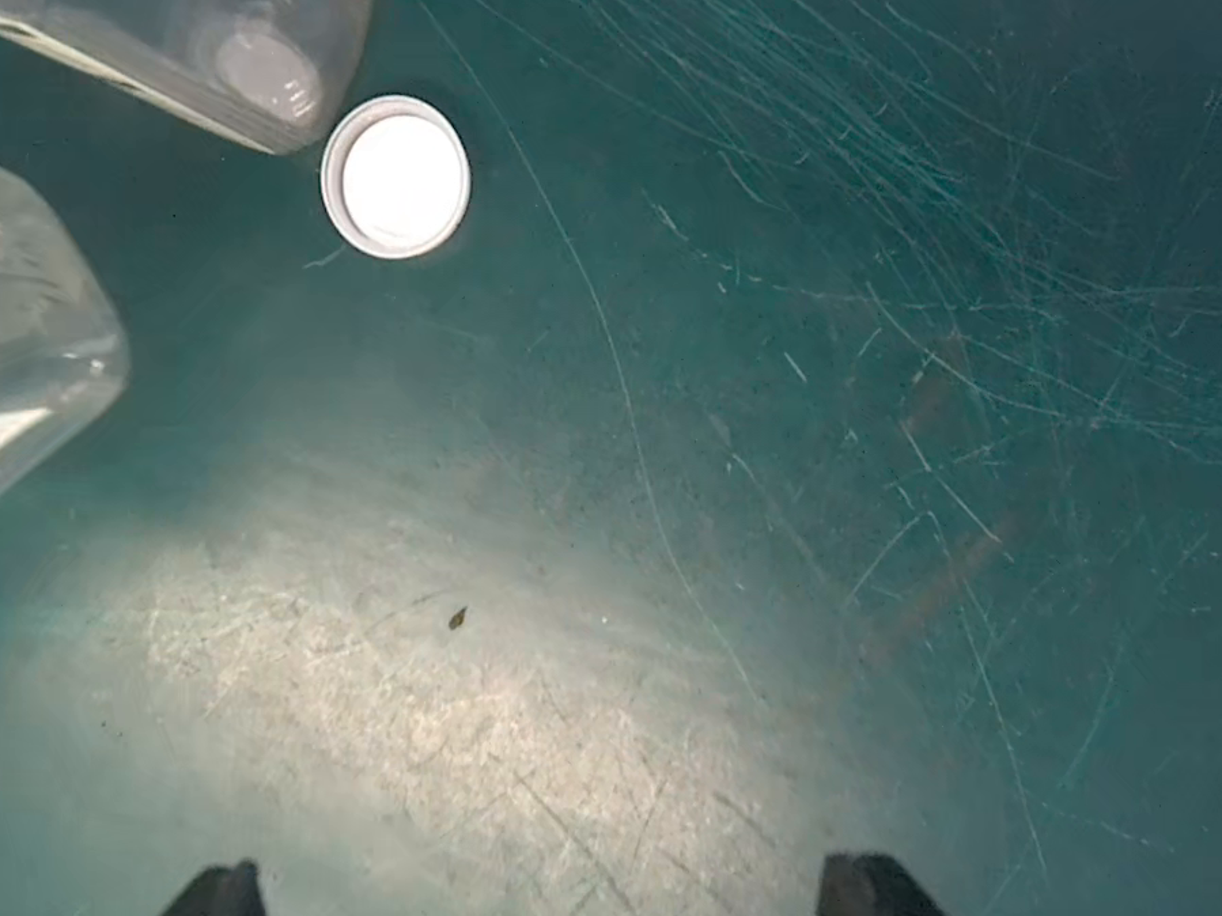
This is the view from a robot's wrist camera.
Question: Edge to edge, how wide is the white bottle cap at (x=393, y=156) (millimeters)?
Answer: 43 millimeters

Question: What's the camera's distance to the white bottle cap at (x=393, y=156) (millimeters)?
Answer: 265 millimeters

